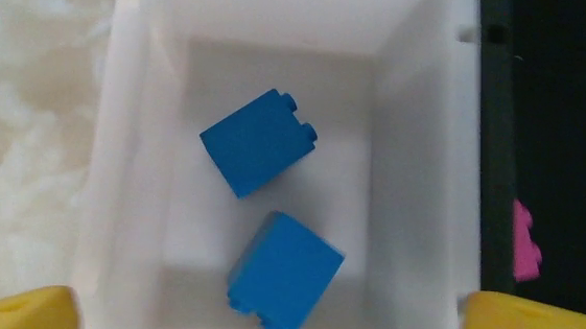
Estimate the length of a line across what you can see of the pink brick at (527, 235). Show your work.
Actual size ≈ 3.1 cm
Edges: (527, 208), (527, 280)
Apparent size = 280 - 208 = 72 px
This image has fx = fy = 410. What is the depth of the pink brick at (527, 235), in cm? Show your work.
Distance = focal length × actual size / apparent size = 410 × 3.1 / 72 = 17.7 cm
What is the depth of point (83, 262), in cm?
11.9
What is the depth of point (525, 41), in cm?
18.9
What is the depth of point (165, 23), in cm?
15.8
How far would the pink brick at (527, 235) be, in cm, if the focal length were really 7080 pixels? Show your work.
Distance = focal length × actual size / apparent size = 7080 × 3.1 / 72 = 304.8 cm
